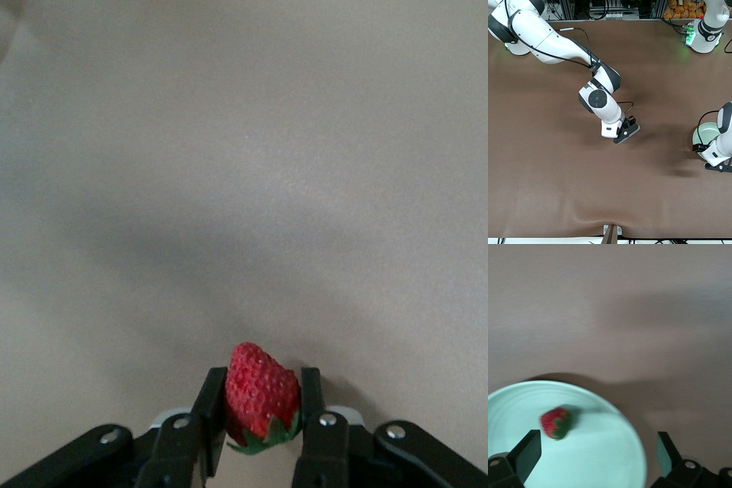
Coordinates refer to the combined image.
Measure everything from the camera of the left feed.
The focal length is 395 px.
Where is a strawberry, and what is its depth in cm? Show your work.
Position in the image: (261, 400)
Edges: (263, 351), (263, 448)
Span in the image = 448 - 351 = 97 px
True span ≈ 3.3 cm
Depth = focal length · true span / span in the image = 395 · 3.3 / 97 = 13.4 cm
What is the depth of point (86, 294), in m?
0.204
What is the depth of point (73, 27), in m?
0.230
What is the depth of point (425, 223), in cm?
16.6
